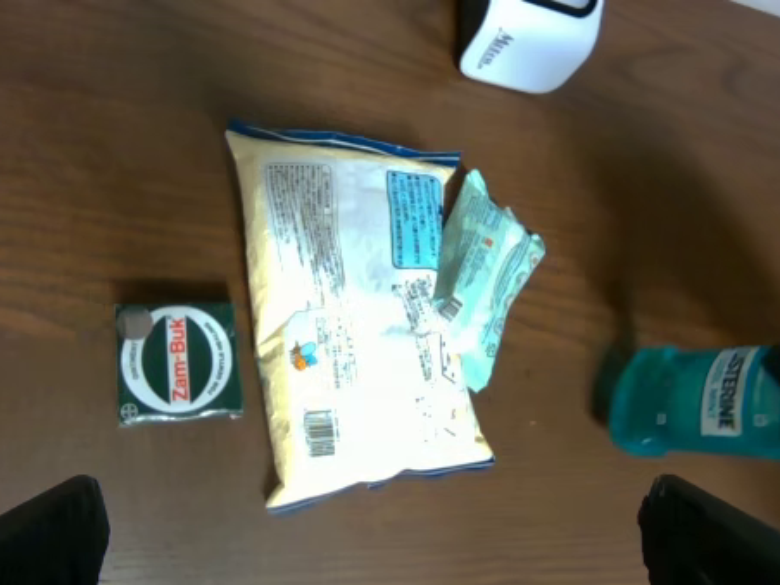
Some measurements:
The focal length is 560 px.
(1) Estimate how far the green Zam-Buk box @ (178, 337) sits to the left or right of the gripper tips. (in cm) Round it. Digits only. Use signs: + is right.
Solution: -10
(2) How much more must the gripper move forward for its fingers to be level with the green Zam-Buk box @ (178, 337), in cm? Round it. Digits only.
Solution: 19
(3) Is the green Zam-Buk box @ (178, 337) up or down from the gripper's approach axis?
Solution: down
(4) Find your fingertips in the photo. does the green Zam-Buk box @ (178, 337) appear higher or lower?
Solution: higher
